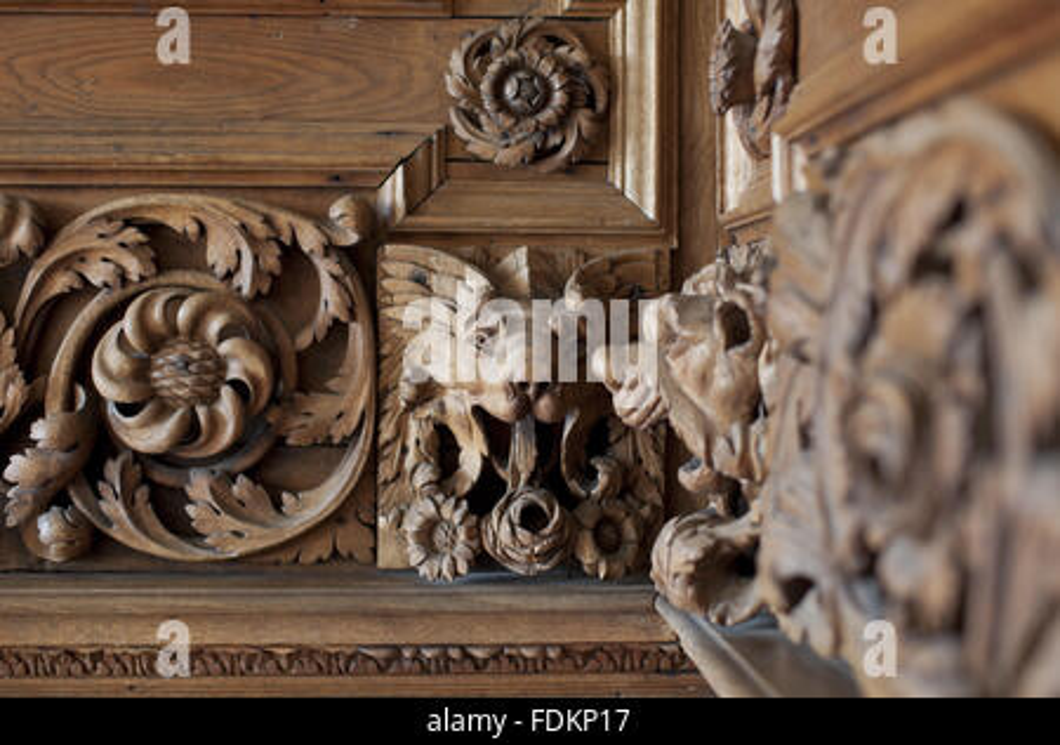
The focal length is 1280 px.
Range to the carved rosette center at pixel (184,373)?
The estimated depth of the carved rosette center at pixel (184,373) from the camera is 824 millimetres.
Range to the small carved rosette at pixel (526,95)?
The estimated depth of the small carved rosette at pixel (526,95) from the camera is 837 millimetres.
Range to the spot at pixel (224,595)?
The estimated depth of the spot at pixel (224,595) from the camera is 807 millimetres.
